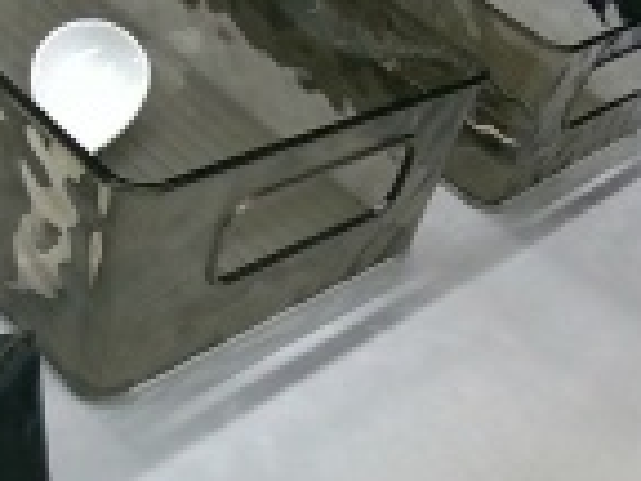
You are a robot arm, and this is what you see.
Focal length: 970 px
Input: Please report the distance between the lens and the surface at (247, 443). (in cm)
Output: 27.2 cm
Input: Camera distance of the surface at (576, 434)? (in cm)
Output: 31.1 cm
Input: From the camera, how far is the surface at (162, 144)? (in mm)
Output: 373 mm
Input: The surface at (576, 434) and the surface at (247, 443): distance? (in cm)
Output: 11.2 cm
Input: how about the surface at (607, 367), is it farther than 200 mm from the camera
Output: Yes
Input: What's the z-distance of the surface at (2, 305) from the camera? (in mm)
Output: 283 mm
